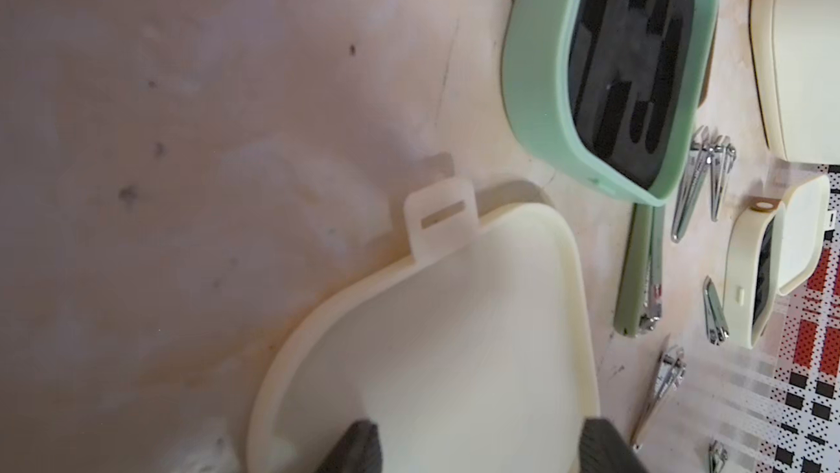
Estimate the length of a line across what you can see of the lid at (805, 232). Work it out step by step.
Real size ≈ 11.1 cm
Opposite edges: (801, 283), (810, 179)
Size in the image = √((810 − 801)² + (283 − 179)²) = 104 px
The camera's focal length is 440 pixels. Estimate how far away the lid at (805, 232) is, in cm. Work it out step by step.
Depth = focal length × real size / size in the image = 440 × 11.1 / 104 = 47.0 cm
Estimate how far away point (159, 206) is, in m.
0.068
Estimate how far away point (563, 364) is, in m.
0.168
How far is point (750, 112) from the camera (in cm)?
34.1
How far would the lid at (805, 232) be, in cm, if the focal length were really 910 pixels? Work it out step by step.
Depth = focal length × real size / size in the image = 910 × 11.1 / 104 = 97.1 cm
